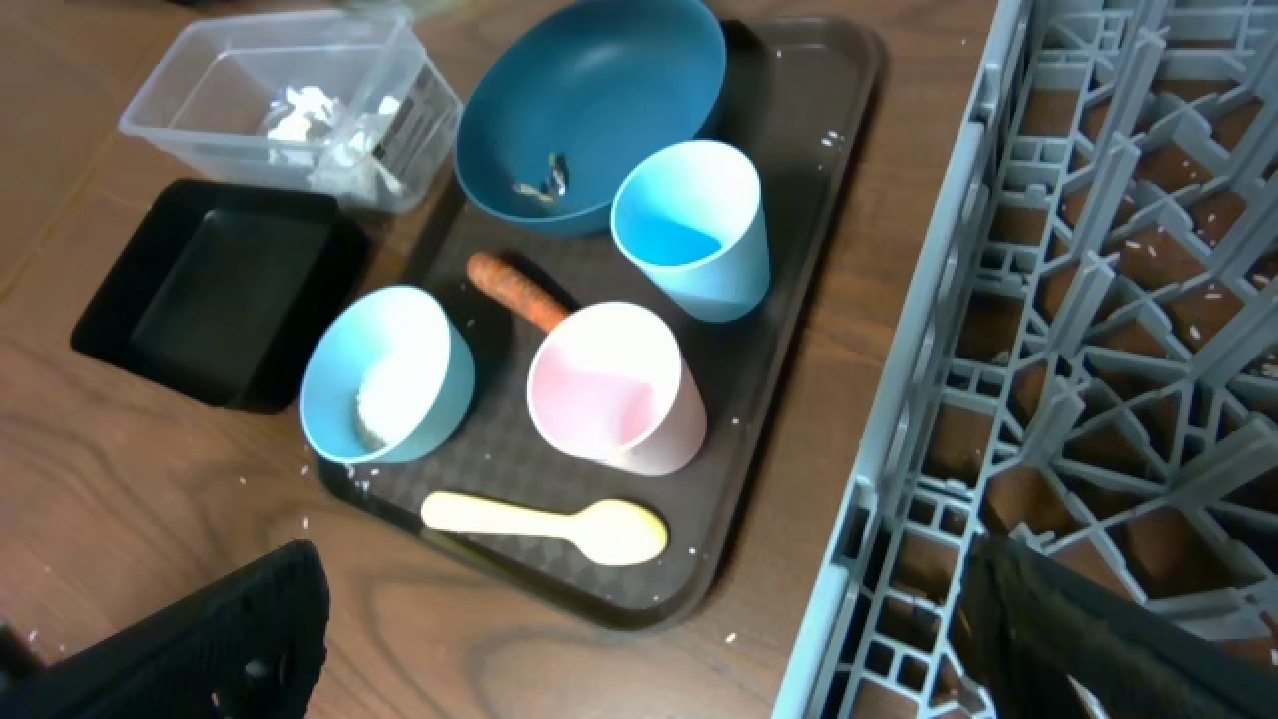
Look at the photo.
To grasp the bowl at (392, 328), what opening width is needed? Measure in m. ~0.116 meters
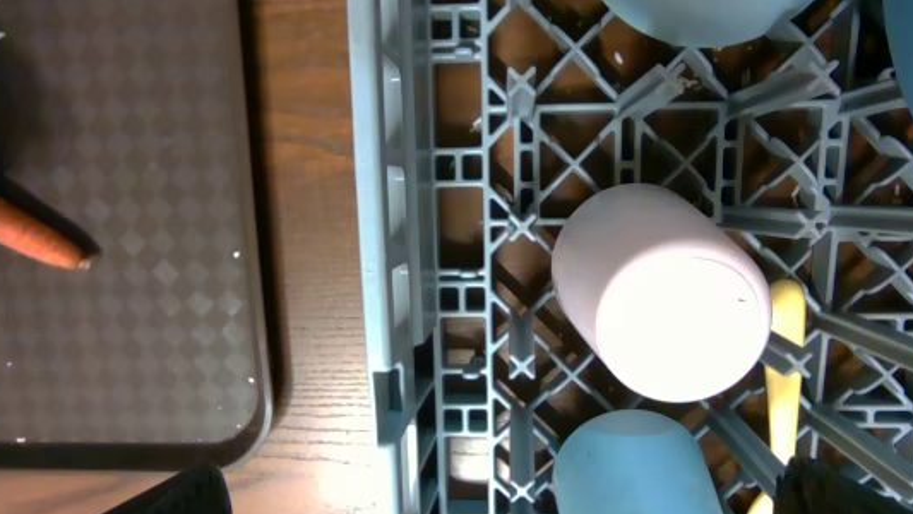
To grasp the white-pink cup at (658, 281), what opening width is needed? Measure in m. ~0.056 meters
